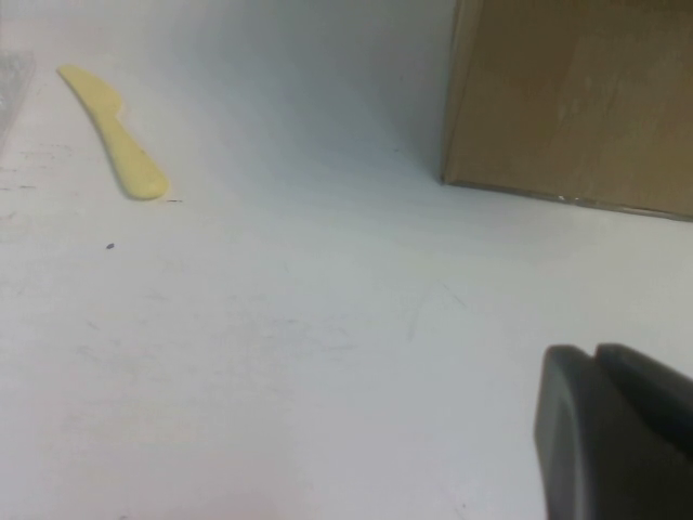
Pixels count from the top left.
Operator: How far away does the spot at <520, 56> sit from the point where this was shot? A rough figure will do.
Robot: 32 centimeters
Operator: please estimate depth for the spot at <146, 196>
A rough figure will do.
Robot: 35 centimeters
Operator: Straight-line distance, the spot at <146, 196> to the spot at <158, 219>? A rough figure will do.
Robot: 2 centimeters
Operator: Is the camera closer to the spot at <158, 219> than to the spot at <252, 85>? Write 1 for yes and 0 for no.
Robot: 1
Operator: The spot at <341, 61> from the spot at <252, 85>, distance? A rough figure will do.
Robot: 8 centimeters
